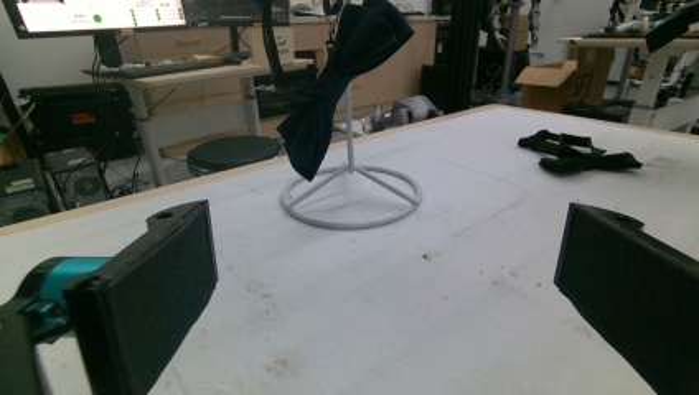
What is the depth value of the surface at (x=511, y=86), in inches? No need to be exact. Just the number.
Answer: 136
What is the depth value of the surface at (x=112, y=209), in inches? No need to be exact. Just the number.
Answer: 14
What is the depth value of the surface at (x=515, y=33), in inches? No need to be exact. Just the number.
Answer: 126
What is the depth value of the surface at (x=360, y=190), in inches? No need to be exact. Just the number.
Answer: 15
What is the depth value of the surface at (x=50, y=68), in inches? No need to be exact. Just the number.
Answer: 91
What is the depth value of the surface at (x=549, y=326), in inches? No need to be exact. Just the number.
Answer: 8
